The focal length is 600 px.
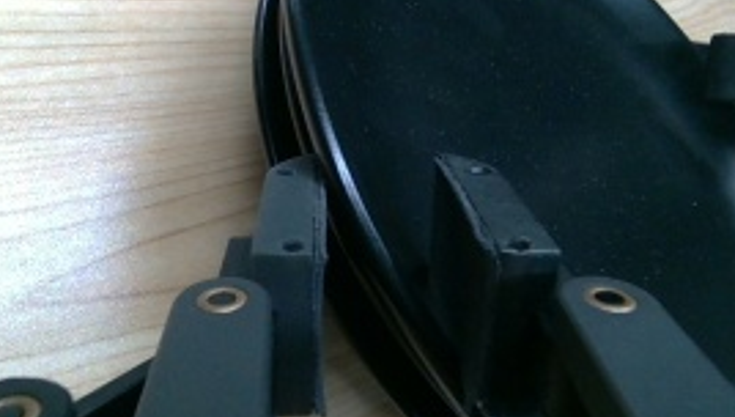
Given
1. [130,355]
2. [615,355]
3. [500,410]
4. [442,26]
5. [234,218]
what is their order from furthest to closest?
[442,26] → [234,218] → [130,355] → [500,410] → [615,355]

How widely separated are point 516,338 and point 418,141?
0.091 meters

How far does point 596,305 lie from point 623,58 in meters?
0.190

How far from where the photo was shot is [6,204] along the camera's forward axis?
114 millimetres

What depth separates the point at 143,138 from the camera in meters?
0.137

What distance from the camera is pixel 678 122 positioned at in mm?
229

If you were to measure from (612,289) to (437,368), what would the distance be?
0.029 meters

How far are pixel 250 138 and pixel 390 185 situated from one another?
4.2 centimetres

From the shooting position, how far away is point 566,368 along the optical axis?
0.072 metres

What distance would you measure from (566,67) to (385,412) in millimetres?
145

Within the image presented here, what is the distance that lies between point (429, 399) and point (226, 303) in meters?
0.043

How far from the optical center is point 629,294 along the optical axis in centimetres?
7.4

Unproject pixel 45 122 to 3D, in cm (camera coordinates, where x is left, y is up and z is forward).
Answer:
(7.1, 1.9, 12.4)

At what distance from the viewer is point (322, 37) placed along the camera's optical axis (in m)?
0.146

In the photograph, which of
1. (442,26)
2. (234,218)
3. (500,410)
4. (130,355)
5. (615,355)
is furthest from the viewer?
(442,26)

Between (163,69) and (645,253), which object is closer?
(163,69)

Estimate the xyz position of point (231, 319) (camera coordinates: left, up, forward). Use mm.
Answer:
(15, -12, 67)

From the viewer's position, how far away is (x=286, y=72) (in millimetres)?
112

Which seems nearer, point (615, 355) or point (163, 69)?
point (615, 355)

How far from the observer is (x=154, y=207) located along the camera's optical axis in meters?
0.132

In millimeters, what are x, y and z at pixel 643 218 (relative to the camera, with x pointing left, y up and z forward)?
(-92, -3, 207)

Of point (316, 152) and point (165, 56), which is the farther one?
point (165, 56)

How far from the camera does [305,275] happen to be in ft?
0.247
